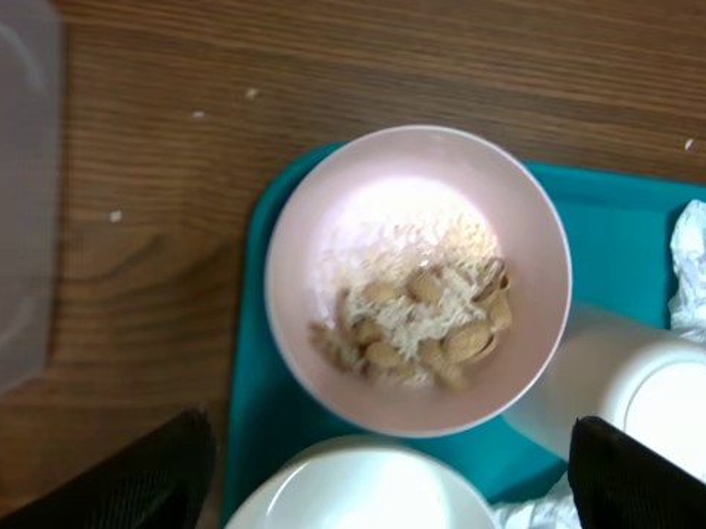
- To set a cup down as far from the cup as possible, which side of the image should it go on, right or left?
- Left
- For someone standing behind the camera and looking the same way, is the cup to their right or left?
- Right
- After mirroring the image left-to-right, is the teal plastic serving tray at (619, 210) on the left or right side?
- Left
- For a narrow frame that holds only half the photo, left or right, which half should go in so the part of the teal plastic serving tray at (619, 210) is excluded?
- Left
